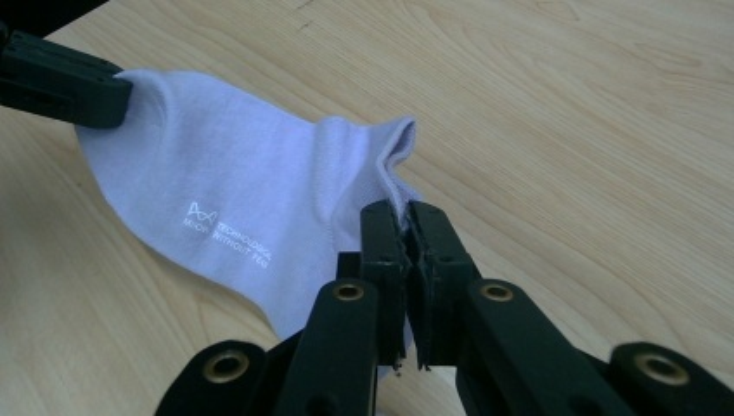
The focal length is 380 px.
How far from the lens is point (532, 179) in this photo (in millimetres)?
192

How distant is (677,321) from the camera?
0.499 feet

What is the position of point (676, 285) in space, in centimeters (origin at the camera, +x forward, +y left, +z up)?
(15.9, -13.2, -3.3)

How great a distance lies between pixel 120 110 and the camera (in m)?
0.154

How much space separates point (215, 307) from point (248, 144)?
3.05 inches

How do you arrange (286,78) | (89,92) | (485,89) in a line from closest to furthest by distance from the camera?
(89,92), (485,89), (286,78)

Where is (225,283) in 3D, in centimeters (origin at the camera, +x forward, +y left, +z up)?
(16.2, 6.0, -3.3)

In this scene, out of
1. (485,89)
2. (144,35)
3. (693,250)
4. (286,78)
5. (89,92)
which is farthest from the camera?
(144,35)

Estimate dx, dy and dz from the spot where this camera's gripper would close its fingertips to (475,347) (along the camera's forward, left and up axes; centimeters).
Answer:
(-4.3, -1.1, -1.9)

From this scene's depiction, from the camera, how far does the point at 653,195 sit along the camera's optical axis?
0.180 metres

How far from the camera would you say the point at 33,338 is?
17.8 centimetres

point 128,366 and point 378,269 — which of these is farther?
point 128,366

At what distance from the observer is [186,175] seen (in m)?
0.155

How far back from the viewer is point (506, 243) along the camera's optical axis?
0.578 feet

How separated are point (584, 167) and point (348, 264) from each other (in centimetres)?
16.2

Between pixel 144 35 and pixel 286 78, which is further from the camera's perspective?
pixel 144 35

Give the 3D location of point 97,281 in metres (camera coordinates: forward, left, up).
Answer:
(0.189, 0.136, -0.037)

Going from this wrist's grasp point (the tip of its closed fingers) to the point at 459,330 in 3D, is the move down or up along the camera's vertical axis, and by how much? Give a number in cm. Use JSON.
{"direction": "down", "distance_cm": 1.8}

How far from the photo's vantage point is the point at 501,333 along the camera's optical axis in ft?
0.197

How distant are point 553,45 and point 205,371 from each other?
0.263m

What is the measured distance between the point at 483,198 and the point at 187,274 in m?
0.152

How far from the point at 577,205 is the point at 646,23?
149 millimetres

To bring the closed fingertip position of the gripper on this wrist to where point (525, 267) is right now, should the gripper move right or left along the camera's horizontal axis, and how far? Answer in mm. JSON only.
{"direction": "right", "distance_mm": 63}

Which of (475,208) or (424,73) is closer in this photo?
(475,208)

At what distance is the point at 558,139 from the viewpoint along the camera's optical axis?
0.202 metres

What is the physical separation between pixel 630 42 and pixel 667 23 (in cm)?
3.0

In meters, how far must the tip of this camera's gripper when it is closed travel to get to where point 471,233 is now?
0.080
